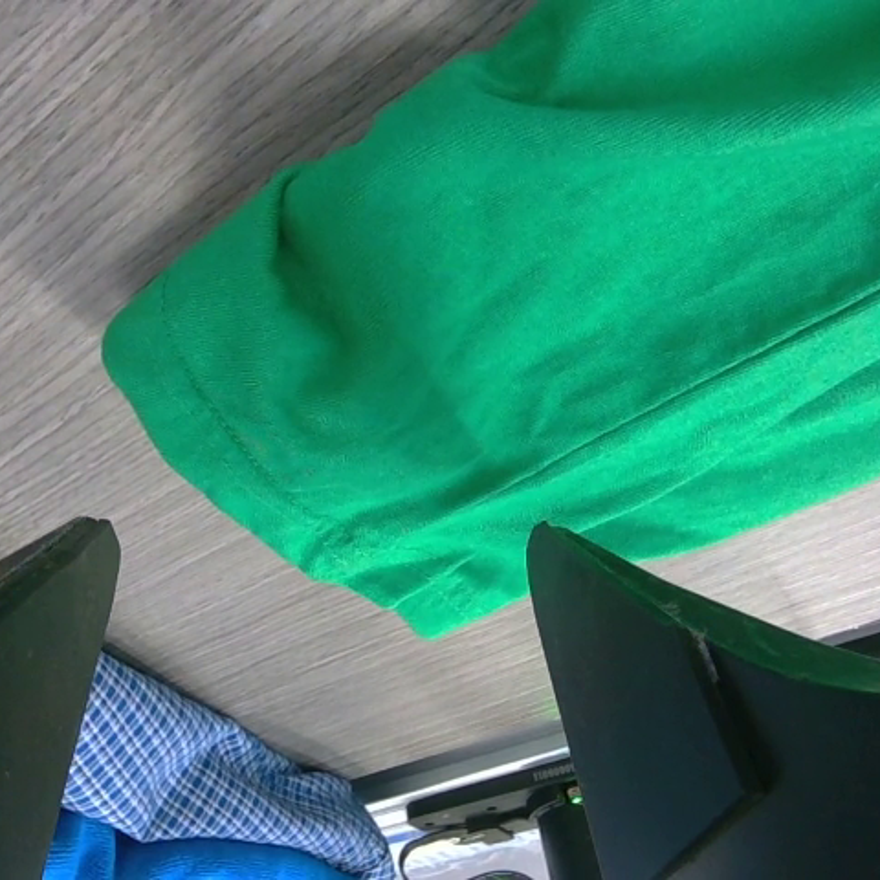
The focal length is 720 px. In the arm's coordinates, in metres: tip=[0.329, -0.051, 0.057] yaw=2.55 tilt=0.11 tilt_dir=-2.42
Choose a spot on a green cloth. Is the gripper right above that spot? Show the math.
Green cloth: pixel (598, 294)
Going straight down, the gripper lands at: (319, 487)
Offset right in the image ≈ 0.052 m
Offset up in the image ≈ 0.045 m
Image right, in the arm's axes = (cos(yaw), sin(yaw)) = (cos(2.55), sin(2.55)) = (-0.830, 0.558)
Image up, in the arm's axes = (-sin(yaw), cos(yaw)) = (-0.558, -0.830)
Move = offset right * image right + offset up * image up = 0.052 * (-0.830, 0.558) + 0.045 * (-0.558, -0.830) = (-0.068, -0.008) m
New position = tip + move = (0.329, -0.051) + (-0.068, -0.008) = (0.261, -0.059) m
Distance to move = sqrt((-0.068)^2 + (-0.008)^2) = 0.068 m
Lined up (within 0.02 m)? 0.068 >= 0.02, so no
